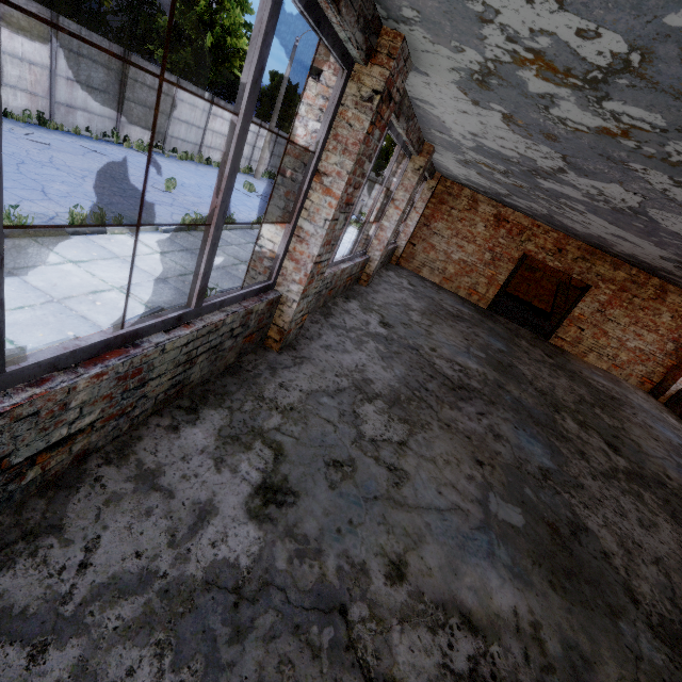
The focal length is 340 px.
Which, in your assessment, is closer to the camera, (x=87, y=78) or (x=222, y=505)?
(x=222, y=505)

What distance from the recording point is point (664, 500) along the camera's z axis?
504 cm

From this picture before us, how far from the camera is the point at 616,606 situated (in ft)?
9.52

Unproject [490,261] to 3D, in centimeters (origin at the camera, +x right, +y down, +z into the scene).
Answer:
(517, -274, 1178)

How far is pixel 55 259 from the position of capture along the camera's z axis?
5.98 meters

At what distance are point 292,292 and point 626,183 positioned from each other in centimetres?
382

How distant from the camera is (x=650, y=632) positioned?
2818mm

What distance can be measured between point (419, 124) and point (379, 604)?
20.8ft

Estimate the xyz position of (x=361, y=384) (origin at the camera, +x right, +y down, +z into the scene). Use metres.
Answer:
(0.26, 0.54, 4.28)

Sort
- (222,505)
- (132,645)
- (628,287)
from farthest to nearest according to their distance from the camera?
(628,287) → (222,505) → (132,645)

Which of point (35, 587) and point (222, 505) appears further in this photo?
point (222, 505)

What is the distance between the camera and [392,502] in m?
2.86

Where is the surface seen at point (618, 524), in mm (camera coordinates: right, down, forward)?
(3240, 2146, 3980)

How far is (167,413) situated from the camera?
268 cm

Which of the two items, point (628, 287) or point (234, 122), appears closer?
point (234, 122)

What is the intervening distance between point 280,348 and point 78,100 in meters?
17.5

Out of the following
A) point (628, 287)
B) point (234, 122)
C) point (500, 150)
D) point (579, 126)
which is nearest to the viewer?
point (234, 122)

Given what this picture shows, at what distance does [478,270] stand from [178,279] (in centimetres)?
963

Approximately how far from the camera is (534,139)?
3701mm

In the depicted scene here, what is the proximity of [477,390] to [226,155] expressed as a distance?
501 centimetres

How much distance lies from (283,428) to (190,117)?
2274cm

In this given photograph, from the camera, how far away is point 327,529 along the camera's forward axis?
2.41m

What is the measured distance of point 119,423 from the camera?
89.0 inches
